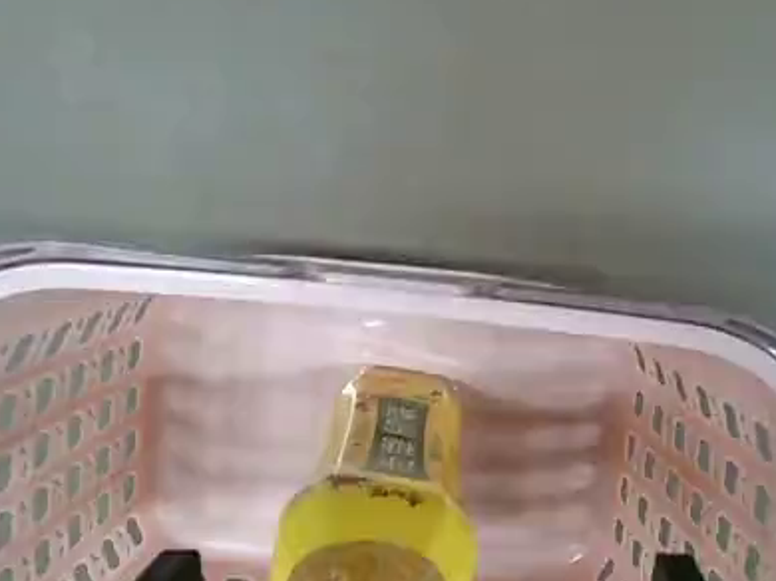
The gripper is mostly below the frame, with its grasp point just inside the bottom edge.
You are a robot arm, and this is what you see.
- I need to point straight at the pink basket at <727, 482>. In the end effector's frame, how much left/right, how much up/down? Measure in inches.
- 4.0in to the right / 1.1in down
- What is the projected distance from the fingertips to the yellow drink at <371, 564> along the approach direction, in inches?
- approx. 2.1in
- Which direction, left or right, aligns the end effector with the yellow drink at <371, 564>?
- left
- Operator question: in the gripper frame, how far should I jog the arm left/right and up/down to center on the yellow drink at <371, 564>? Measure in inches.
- 0.8in to the left / 1.0in down
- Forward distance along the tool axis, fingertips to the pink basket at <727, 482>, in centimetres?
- approx. 13.0cm
